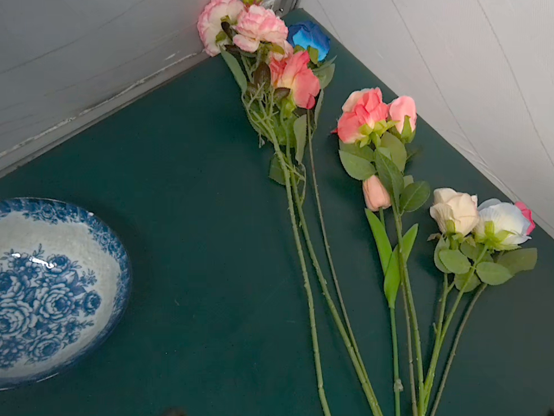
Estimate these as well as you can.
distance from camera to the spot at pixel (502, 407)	15.4 in
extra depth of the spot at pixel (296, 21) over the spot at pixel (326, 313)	10.1 in
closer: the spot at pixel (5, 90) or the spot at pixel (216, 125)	the spot at pixel (5, 90)
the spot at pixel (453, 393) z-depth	15.0 in
